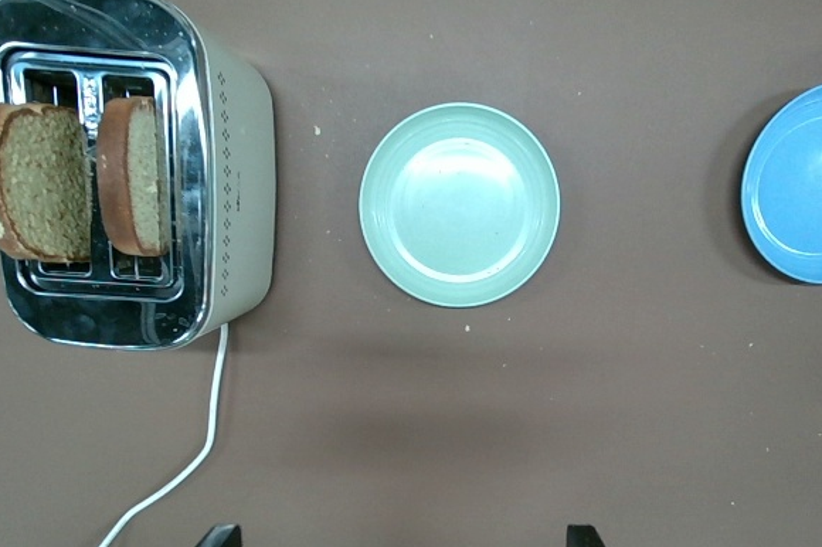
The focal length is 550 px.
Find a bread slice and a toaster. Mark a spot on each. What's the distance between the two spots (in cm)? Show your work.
Bread slice: at (34, 142), depth ≈ 35.7 cm
Toaster: at (82, 46), depth ≈ 36.1 cm
Difference in the image plane ≈ 7.1 cm
Depth difference = 36.1 − 35.7 = 0.4 cm
Distance = √(difference in the image plane² + depth difference²) = √(7.1² + 0.4²) = 7.1 cm
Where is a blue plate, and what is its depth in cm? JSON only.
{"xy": [815, 182], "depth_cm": 55.5}
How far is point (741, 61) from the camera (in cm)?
53.7
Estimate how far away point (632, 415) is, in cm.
61.6
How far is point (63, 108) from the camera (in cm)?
37.6
